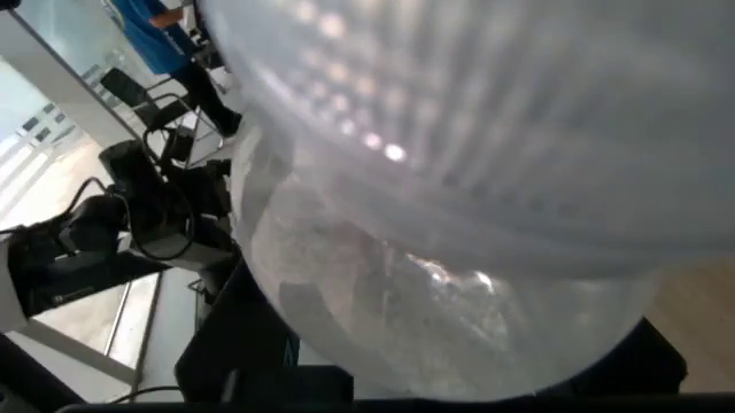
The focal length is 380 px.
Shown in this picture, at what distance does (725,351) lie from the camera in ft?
1.300

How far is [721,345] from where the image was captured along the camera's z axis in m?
0.402

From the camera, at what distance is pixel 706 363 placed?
1.291 ft
